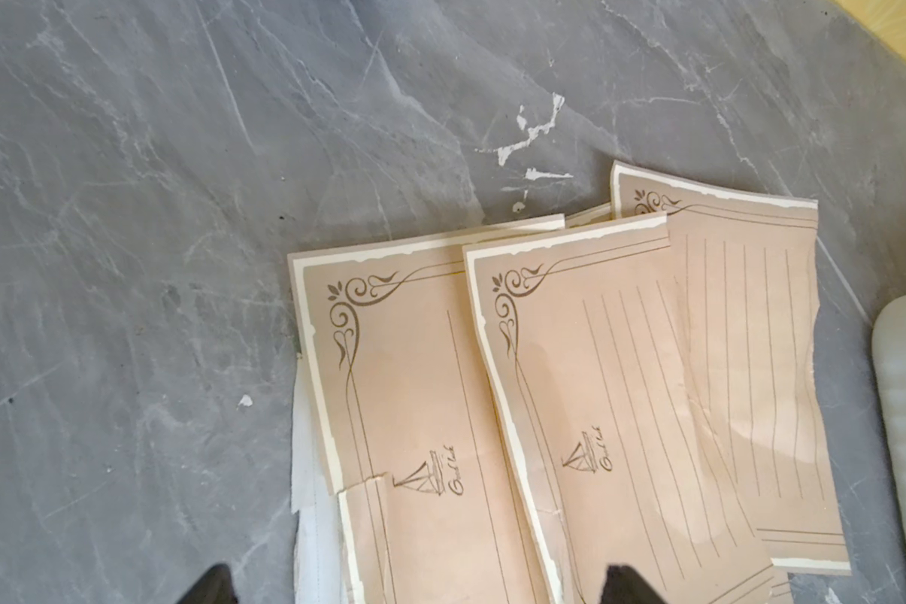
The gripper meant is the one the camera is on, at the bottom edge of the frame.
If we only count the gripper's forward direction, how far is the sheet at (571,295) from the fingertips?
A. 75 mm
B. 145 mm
B
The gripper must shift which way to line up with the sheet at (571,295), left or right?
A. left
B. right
B
